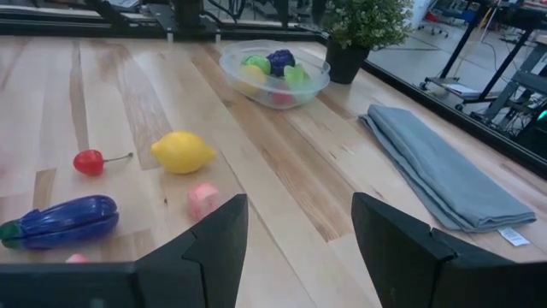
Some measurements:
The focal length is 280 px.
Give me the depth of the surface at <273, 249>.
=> 24.0 cm
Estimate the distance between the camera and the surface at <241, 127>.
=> 38.0 cm
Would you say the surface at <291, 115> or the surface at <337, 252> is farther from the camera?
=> the surface at <291, 115>
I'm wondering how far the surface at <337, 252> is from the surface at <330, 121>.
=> 23.7 cm
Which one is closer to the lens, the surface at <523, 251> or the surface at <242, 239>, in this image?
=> the surface at <242, 239>
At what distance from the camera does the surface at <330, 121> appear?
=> 43.8 cm
